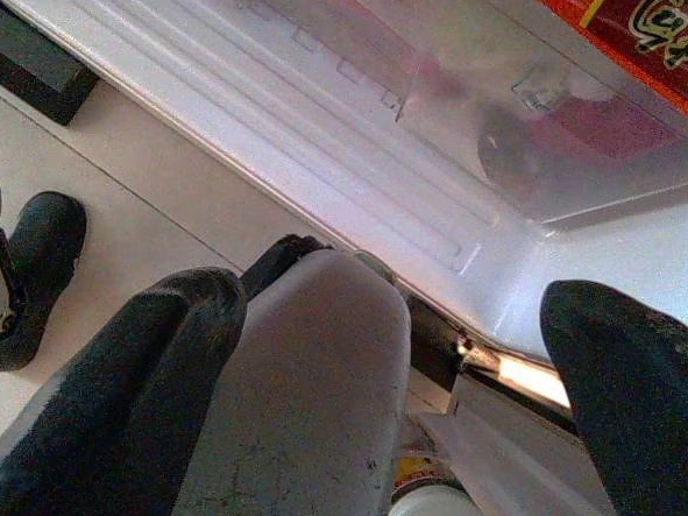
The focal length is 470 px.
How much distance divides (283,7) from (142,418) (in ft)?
1.431

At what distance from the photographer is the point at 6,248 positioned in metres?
0.474

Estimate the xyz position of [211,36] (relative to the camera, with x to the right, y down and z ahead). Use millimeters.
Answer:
(-120, -199, 426)

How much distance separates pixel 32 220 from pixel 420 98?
452 millimetres

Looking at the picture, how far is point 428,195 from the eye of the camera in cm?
44.2

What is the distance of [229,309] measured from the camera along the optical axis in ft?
0.307

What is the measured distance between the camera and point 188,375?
76 mm

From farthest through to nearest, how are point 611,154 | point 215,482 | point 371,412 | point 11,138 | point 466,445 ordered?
point 11,138, point 466,445, point 611,154, point 371,412, point 215,482

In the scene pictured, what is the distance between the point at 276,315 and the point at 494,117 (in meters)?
0.305

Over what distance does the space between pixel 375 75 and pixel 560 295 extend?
1.235 ft

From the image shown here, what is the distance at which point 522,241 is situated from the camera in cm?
44.5

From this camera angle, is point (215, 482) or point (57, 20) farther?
point (57, 20)

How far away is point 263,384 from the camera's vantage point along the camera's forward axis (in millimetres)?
103

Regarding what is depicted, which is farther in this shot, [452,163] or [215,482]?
[452,163]

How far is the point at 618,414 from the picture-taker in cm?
7.6

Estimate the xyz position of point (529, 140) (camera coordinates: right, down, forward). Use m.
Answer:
(0.144, -0.092, 0.363)

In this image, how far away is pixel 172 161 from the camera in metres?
0.556

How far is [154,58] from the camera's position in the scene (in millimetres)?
427

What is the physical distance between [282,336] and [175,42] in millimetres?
399

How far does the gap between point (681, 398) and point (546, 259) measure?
397 mm

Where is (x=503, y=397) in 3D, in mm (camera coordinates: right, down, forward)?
(133, 116, 391)

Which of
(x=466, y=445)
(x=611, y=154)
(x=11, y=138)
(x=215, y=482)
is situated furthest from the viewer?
(x=11, y=138)

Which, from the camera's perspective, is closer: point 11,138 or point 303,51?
point 303,51
